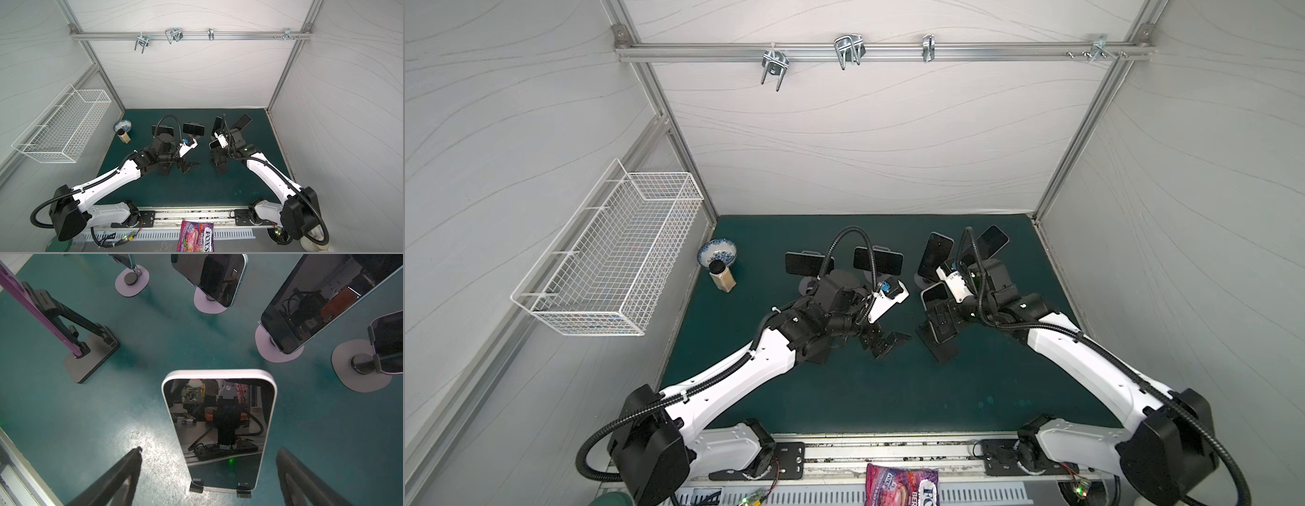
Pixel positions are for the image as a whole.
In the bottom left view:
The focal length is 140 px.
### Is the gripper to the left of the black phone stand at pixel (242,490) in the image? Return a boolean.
true

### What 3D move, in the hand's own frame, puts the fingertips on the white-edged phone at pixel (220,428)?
right by 10 mm; up by 5 mm; forward by 18 mm

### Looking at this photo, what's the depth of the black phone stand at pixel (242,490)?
159 mm

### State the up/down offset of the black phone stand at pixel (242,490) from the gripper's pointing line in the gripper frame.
down by 92 mm

